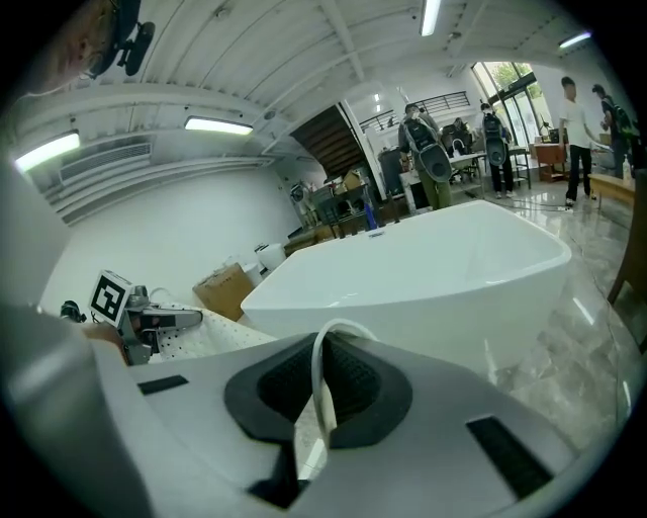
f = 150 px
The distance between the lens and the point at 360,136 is 2.74 m.
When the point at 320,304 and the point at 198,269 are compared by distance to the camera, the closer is the point at 320,304.
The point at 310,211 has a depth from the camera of 4.11 m.
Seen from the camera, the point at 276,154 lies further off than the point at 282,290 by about 3.01 m.
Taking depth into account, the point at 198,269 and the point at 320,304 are 2.77 m apart.
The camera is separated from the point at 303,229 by 4.85 m.
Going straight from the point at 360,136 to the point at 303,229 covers 3.06 m.
